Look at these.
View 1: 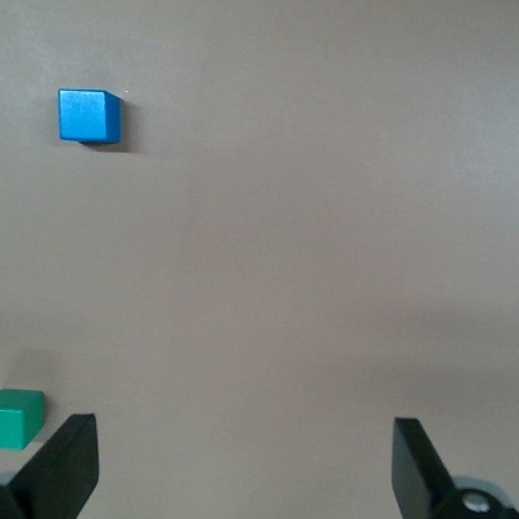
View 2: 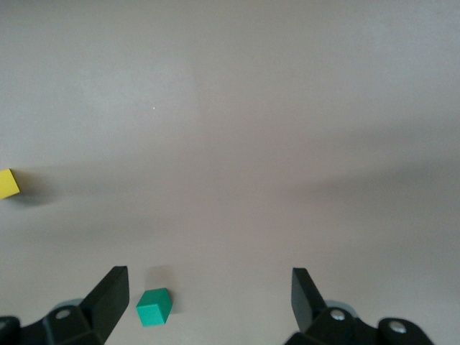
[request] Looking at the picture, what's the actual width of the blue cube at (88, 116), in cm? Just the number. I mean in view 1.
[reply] 6.4
